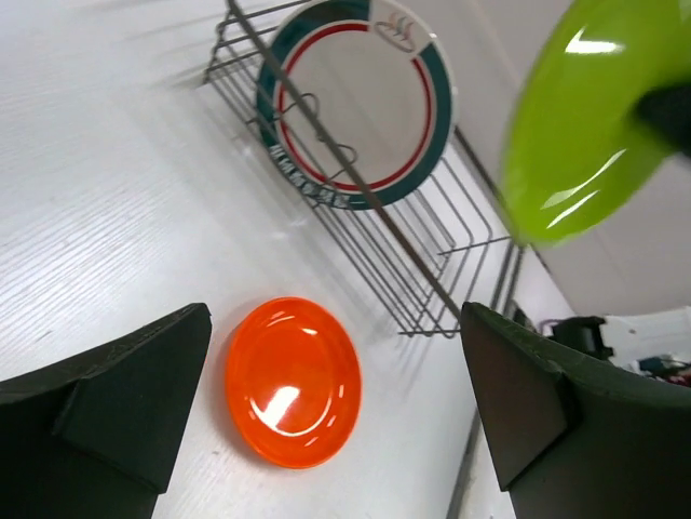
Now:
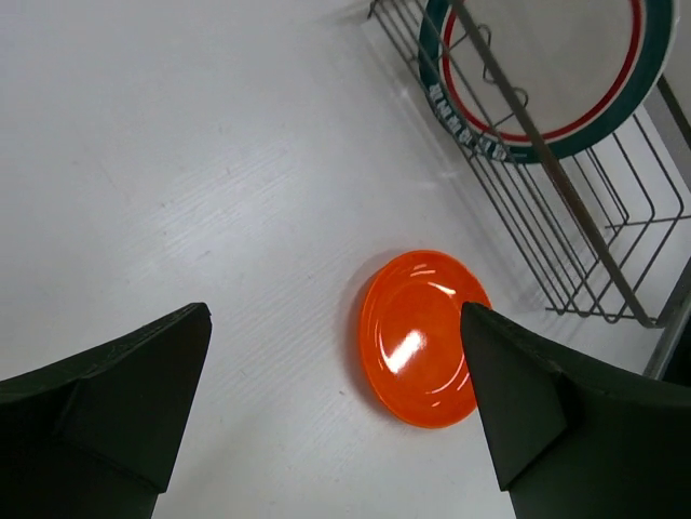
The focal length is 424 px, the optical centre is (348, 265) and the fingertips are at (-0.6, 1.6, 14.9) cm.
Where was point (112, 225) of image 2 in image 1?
out of view
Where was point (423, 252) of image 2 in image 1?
[281, 299]
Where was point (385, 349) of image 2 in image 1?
[255, 399]
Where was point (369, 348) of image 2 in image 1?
[239, 401]
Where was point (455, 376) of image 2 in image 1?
[325, 413]
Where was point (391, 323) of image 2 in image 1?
[257, 373]
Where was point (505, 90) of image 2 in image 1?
[334, 150]
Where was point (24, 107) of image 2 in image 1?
out of view
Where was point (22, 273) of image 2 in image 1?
out of view
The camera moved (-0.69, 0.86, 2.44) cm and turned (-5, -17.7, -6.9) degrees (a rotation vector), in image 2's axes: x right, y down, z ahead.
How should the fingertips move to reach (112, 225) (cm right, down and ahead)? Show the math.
Same point in image 1: out of view, so can't triangulate
Estimated depth ≈ 27.6 cm
Right of the camera = (x − centre x) × depth / focal length = (112 − 348) × 27.6 / 424 = -15.4 cm
Down from the camera = (y − centre y) × depth / focal length = (225 − 265) × 27.6 / 424 = -2.6 cm
Offset = (right, down, depth) − fingertips = (-15.4, -2.6, 27.6) − (-0.6, 1.6, 14.9) = (-14.8, -4.2, 12.7) cm
Between the fingers? no
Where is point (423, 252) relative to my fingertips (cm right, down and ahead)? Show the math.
Same point in image 1: (281, 299)
Lens distortion: small
Corrected for the turn = (281, 299) rotated by (5, 17.7, 6.9) degrees = (411, 261)
Shift in x = 411 − 423 = -12 px
Pixels from centre = 411 − 348 = 63 px
Depth = (focal length × move right − pixels from centre × move ahead) / shift = (424 × (-0.69) − 63 × 2.44) / (-12) = (-292.56 − 153.72) / (-12) = -446.28 / (-12) = 37.2 cm
Right of the camera = (x − centre x) × depth / focal length = (423 − 348) × 37.2 / 424 = 6.6 cm
Down from the camera = (y − centre y) × depth / focal length = (252 − 265) × 37.2 / 424 = -1.1 cm
Offset = (right, down, depth) − fingertips = (6.6, -1.1, 37.2) − (-0.6, 1.6, 14.9) = (7.2, -2.7, 22.3) cm
Between the fingers? no
